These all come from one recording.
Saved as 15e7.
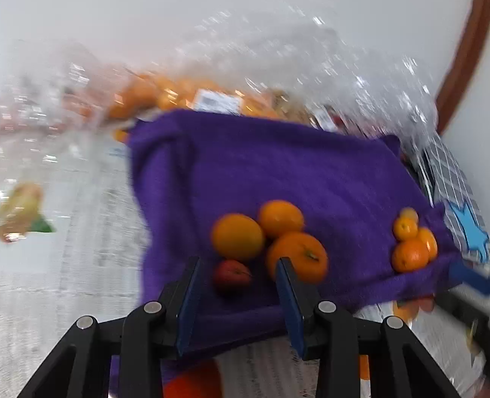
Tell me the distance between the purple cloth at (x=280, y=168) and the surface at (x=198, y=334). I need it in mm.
195 mm
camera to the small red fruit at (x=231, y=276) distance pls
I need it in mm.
137 mm
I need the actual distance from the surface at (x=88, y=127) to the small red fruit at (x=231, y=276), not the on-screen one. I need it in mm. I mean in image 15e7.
206 mm
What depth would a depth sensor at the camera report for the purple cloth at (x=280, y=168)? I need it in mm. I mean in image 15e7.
254 mm
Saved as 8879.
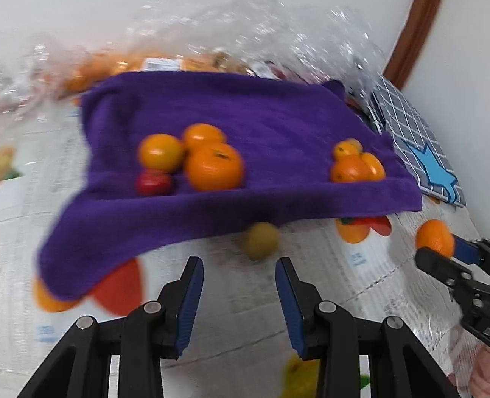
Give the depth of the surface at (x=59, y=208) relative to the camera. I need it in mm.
140 mm
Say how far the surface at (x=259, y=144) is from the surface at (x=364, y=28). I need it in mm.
289 mm
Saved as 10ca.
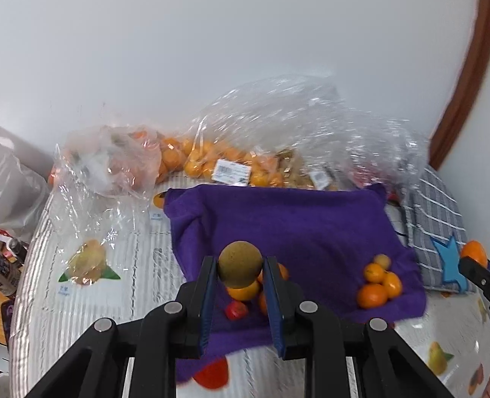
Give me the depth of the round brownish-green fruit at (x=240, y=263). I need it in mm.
113 mm
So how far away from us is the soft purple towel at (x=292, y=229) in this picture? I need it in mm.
344 mm
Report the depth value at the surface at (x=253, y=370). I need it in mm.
201 mm
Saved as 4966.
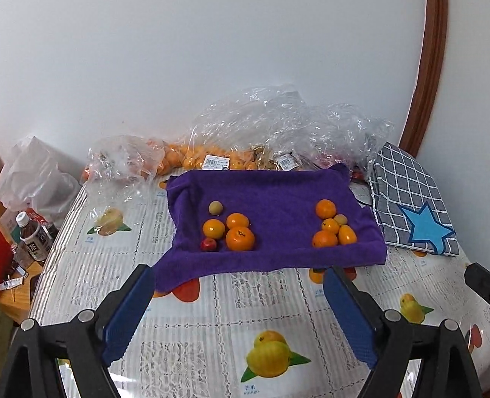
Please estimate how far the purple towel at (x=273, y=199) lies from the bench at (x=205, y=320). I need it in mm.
268 mm
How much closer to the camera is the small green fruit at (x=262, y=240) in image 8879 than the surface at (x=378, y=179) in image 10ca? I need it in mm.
254 mm
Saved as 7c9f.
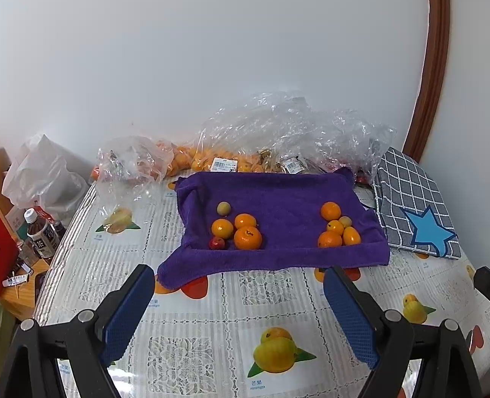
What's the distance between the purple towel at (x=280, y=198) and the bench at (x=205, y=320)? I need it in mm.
289 mm
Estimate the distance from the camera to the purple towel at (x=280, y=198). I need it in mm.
477 mm
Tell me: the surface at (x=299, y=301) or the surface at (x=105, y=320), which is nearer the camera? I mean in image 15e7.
the surface at (x=299, y=301)
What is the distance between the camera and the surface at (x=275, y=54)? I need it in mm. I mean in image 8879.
332 mm
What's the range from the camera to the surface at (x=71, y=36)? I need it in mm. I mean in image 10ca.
240 mm
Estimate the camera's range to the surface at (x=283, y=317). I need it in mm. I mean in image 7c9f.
280 mm
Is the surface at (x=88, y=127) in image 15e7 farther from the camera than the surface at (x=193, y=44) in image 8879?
no
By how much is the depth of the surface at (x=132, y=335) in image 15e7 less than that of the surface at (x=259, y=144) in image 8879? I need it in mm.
184 mm
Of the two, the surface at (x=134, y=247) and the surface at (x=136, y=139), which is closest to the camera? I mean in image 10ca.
the surface at (x=134, y=247)
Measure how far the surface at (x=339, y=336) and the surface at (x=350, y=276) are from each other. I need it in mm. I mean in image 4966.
106 mm
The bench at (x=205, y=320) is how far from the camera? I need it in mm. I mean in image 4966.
266 mm
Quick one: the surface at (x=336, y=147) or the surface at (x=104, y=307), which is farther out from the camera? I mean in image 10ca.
the surface at (x=336, y=147)
